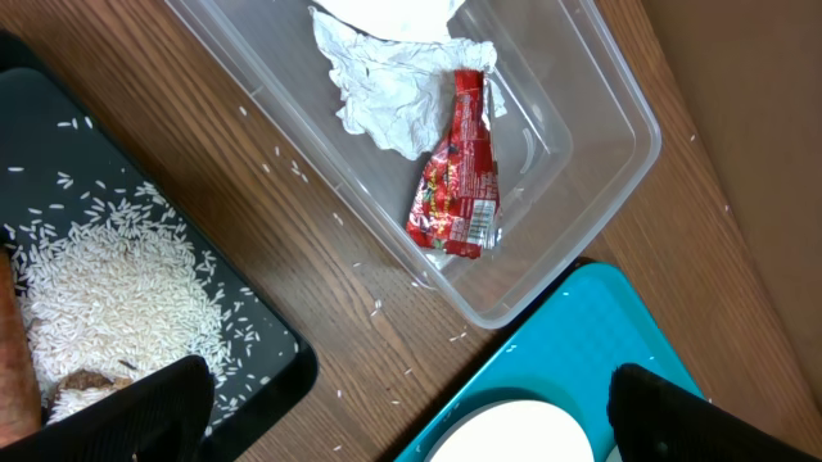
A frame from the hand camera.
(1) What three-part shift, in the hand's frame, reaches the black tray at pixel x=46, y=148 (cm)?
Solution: 21.6 to the left, 1.0 up and 17.0 forward
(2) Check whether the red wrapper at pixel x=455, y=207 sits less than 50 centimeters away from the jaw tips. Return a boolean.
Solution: true
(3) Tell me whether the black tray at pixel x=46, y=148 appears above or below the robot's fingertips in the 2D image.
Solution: above
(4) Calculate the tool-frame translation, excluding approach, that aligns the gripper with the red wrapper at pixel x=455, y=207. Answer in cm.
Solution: 3.3 to the right and 4.9 down
